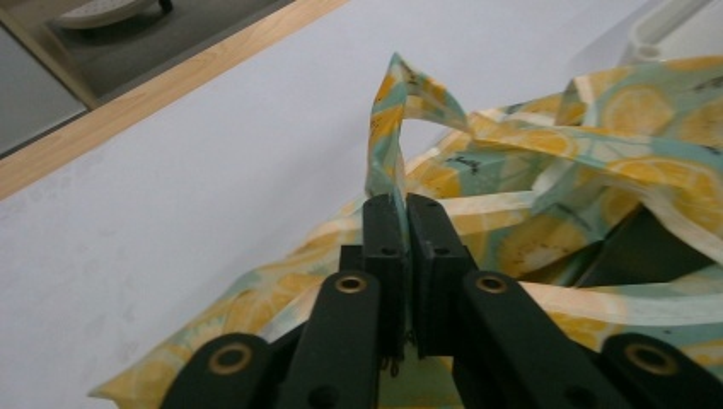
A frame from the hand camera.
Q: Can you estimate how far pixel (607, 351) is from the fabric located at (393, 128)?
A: 8.0 centimetres.
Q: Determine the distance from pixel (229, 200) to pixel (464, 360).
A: 31.3 centimetres.
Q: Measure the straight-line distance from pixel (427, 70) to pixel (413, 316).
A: 25.7 centimetres.
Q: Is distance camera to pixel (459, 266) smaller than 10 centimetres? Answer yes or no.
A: Yes.
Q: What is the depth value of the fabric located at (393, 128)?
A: 11.5 centimetres.
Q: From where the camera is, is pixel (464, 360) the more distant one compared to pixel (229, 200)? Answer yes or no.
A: No.
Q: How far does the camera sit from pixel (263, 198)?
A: 32.8 centimetres.
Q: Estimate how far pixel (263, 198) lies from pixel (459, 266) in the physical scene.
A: 27.3 centimetres.
